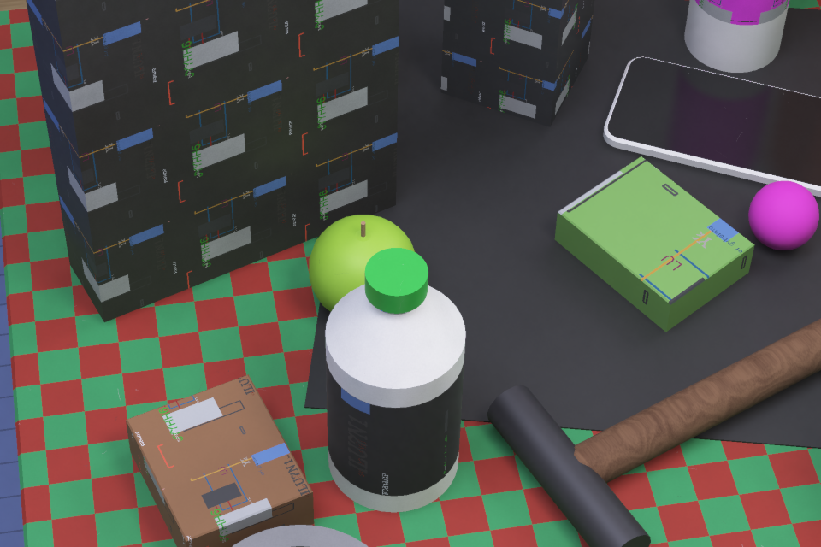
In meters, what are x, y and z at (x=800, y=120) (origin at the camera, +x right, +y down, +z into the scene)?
(0.234, -0.092, 1.264)

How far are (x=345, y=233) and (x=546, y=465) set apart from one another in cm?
17.0

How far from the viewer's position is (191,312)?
1173mm

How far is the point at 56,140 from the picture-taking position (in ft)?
3.599

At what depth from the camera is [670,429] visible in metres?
1.097

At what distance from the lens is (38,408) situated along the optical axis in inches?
44.43

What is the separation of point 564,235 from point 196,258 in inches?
8.24

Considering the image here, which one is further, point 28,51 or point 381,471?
point 28,51

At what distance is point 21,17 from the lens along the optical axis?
132.5cm

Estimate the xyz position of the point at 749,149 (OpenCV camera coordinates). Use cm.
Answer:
(20.1, -7.4, 124.8)

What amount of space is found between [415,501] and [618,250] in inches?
7.65

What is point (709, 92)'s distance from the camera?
4.194 feet

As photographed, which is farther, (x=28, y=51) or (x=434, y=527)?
(x=28, y=51)

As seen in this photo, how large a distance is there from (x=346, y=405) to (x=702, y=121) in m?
0.346

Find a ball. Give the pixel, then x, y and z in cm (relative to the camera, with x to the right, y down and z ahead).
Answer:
(783, 215), at (20.9, -3.2, 117.9)

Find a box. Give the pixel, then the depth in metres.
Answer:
(653, 243), 1.176 metres

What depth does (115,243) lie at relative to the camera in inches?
44.21

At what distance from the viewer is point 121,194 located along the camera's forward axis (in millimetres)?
1099

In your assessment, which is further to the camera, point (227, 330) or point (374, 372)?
point (227, 330)
